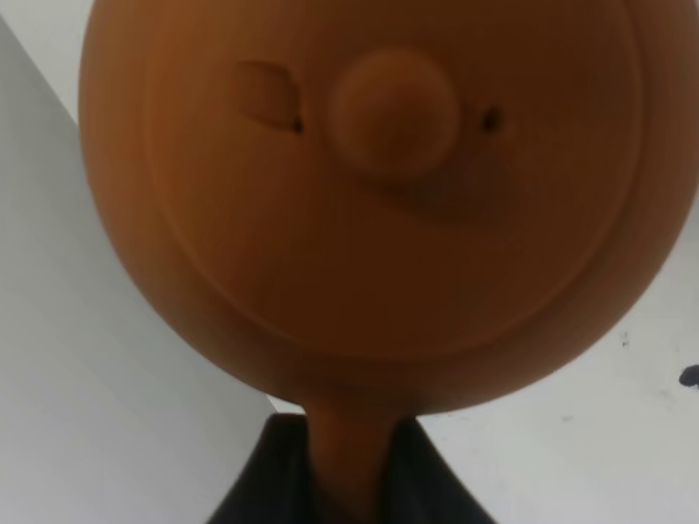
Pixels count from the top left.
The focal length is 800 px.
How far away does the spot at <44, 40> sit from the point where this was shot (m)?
The depth is 0.321m.
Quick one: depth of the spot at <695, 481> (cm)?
Depth: 24.3cm.
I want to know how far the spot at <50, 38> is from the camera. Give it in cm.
Looks like 31.7cm.
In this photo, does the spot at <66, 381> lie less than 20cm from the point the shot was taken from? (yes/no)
No.
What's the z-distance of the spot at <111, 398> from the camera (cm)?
Around 41.1cm.
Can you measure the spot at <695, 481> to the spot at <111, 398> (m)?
Best guess: 0.281m.
